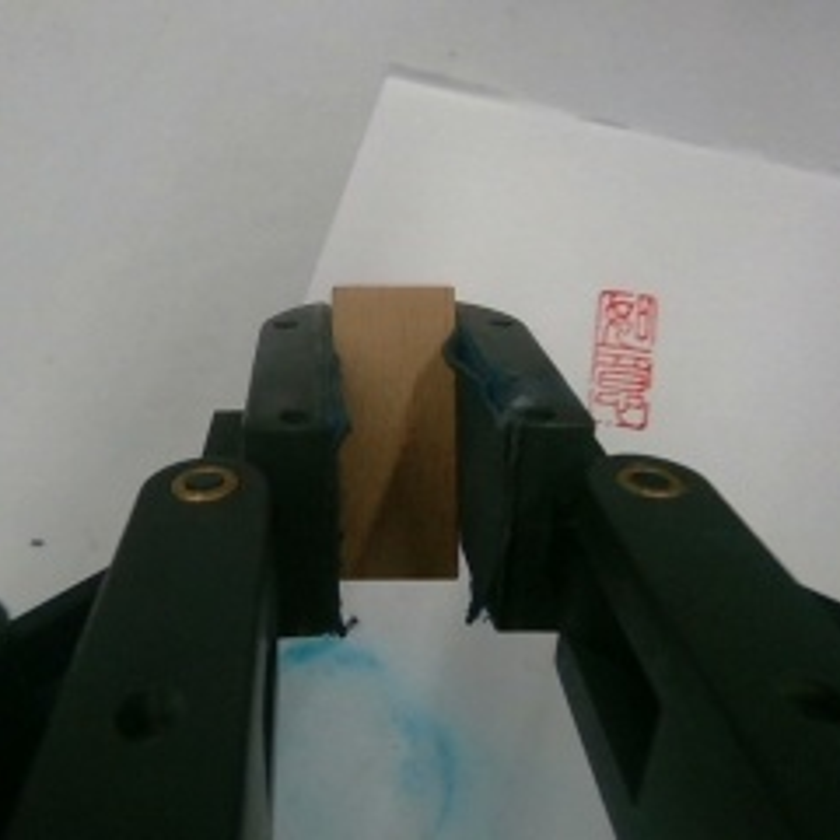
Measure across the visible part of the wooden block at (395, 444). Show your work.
Actual span ≈ 3.9 cm
Edges: (393, 287), (398, 574)
Span in pixels = √((398 - 393)² + (574 - 287)²) = 287 px
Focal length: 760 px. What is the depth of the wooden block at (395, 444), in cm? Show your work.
Depth = focal length · actual span / span in pixels = 760 · 3.9 / 287 = 10.3 cm
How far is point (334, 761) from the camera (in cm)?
15.5
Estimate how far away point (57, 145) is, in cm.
19.7
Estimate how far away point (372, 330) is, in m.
0.104
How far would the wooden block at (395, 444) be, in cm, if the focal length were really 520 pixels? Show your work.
Depth = focal length · actual span / span in pixels = 520 · 3.9 / 287 = 7.1 cm
